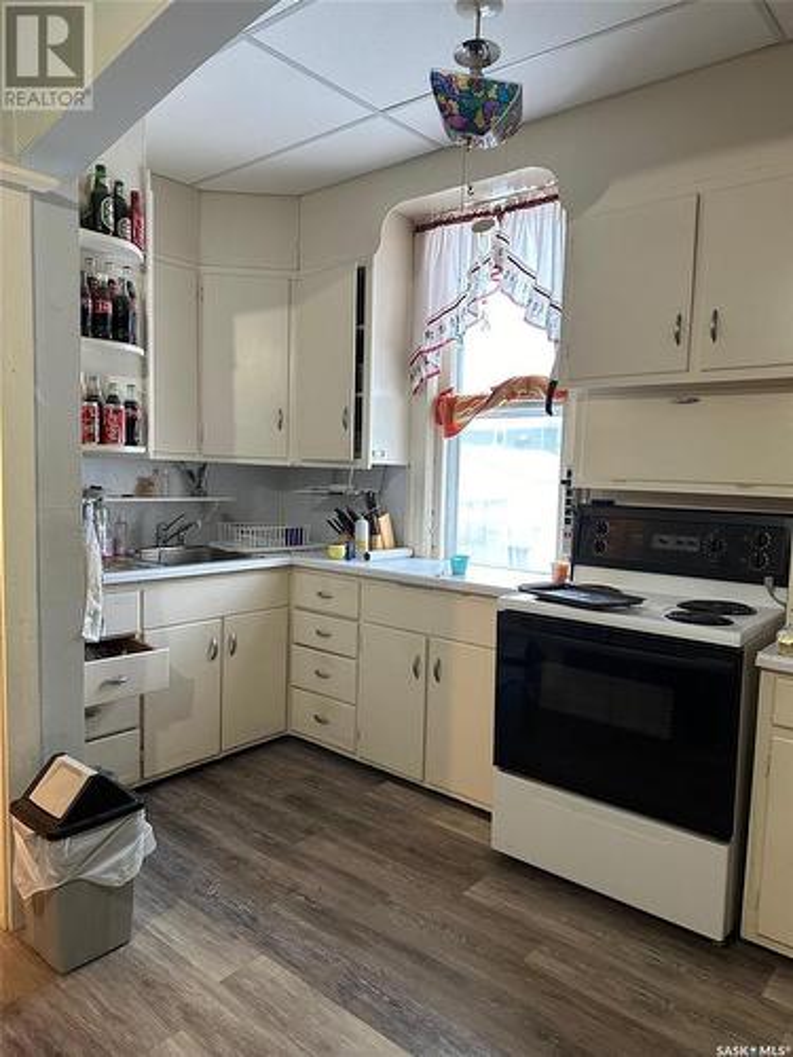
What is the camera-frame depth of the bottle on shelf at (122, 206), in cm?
245.5
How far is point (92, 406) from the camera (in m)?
2.600
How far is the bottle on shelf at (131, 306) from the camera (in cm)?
267.0
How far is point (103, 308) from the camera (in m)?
2.557
